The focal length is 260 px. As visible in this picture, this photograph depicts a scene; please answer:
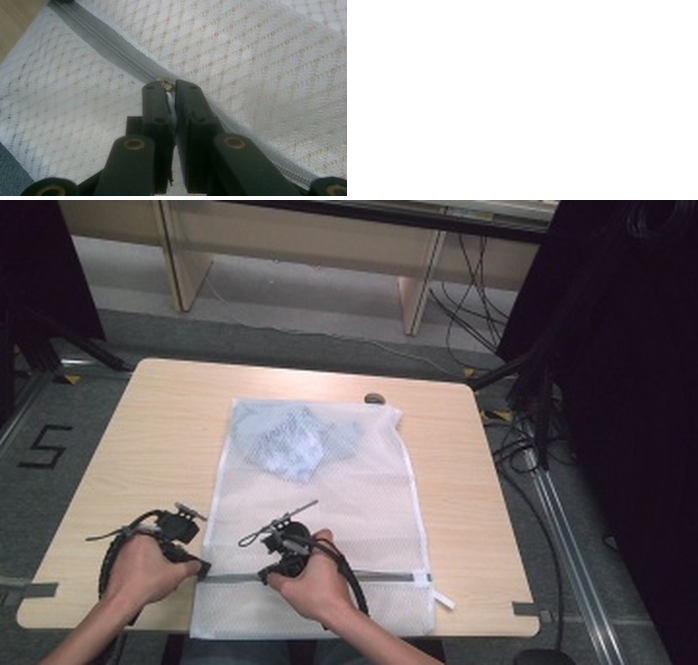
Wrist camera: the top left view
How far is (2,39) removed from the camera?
6.61 inches

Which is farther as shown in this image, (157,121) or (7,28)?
(7,28)

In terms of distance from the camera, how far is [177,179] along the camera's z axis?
13.0cm

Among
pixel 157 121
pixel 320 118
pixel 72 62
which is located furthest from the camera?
pixel 72 62

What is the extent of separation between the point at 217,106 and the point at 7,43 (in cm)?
14.7

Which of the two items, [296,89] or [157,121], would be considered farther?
[296,89]

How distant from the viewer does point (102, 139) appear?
0.143 m

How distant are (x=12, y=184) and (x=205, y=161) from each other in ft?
0.594

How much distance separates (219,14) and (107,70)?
6.8 cm

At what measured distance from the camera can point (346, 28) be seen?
0.122 meters

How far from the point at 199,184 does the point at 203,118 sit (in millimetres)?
20

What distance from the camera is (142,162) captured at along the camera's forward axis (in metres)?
0.062

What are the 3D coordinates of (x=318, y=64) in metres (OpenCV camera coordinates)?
(0.065, -0.015, 0.123)

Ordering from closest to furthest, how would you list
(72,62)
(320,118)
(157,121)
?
(157,121) → (320,118) → (72,62)

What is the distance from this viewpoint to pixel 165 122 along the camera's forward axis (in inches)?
2.99

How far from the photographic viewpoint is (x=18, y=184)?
0.188 metres

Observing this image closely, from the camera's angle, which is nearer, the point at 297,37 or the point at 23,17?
the point at 297,37

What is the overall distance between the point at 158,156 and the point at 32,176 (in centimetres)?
11.3

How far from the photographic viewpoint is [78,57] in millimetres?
148

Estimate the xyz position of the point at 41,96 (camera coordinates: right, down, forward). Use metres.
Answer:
(-0.082, -0.001, 0.152)

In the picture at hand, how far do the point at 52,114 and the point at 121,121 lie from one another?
4.5cm

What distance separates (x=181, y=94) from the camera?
9.0 centimetres

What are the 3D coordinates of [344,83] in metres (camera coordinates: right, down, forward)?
(0.074, -0.006, 0.121)
